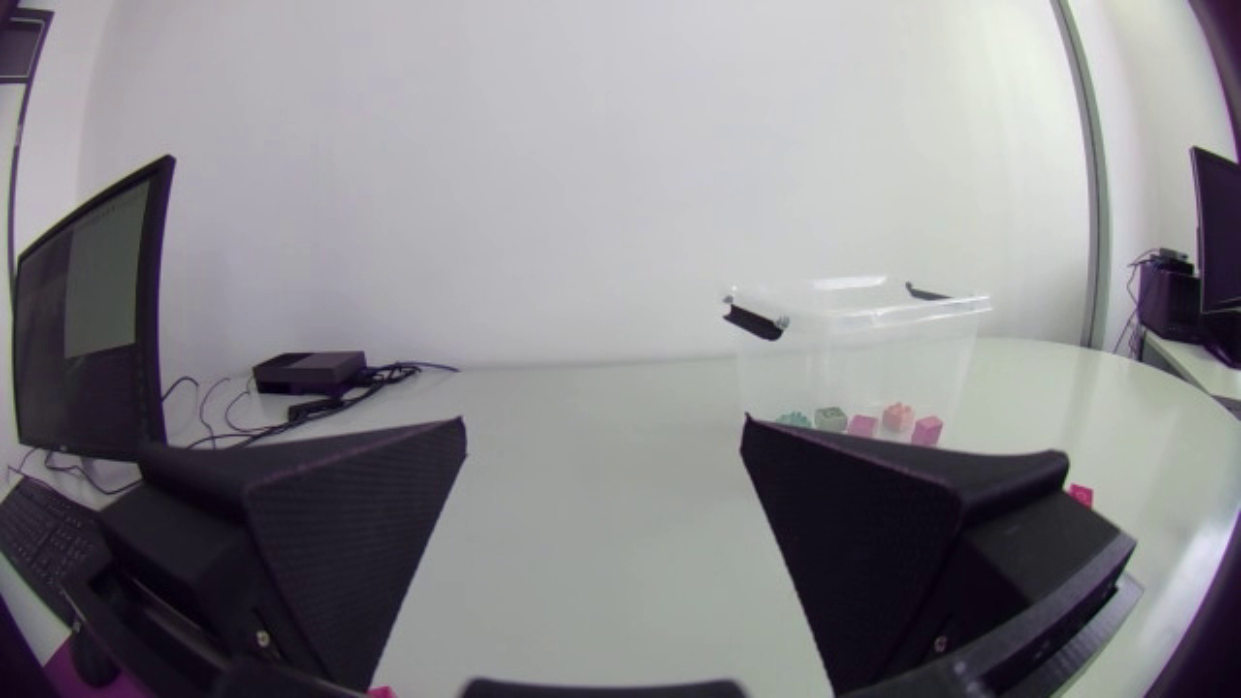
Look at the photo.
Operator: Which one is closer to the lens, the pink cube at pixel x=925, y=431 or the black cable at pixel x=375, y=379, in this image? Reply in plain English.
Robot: The pink cube.
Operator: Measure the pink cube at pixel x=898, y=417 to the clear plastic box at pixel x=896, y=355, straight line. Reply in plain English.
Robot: Just about 0.080 metres.
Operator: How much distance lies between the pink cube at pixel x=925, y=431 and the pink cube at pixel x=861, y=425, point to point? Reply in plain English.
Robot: approx 0.115 metres
